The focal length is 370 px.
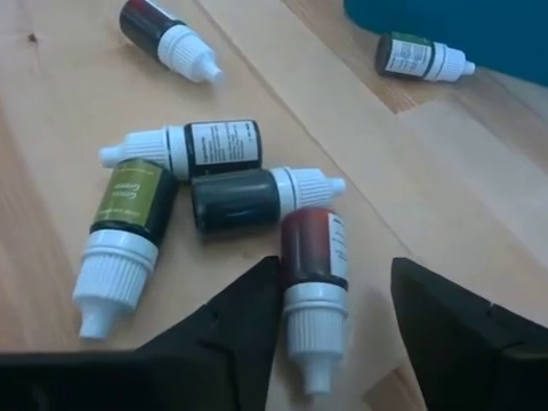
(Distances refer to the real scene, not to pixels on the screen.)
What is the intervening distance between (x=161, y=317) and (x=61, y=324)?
24mm

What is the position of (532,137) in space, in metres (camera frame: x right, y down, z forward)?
(0.121, -0.032, 0.165)

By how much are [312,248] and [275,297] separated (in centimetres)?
1.5

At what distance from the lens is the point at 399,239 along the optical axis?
124mm

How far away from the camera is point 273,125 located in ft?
0.477

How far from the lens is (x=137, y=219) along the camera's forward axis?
0.096 m

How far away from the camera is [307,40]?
181 millimetres

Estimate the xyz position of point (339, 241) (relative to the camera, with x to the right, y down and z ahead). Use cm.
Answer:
(1.8, 1.0, 10.0)

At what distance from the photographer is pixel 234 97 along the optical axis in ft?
0.495

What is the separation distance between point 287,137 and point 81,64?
0.085m

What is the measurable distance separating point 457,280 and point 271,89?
0.339 feet

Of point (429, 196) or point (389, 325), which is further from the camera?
point (429, 196)

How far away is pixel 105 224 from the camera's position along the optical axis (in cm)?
9.4

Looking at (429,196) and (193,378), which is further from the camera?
(429,196)

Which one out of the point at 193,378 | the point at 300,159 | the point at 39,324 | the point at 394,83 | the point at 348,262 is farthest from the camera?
the point at 394,83

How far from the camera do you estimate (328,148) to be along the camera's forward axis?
0.142 m

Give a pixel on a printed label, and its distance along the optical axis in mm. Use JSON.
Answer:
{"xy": [227, 143], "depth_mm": 113}

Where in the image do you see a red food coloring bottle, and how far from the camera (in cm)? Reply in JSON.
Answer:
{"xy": [313, 284], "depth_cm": 9.1}

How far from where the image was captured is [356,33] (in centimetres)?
19.2
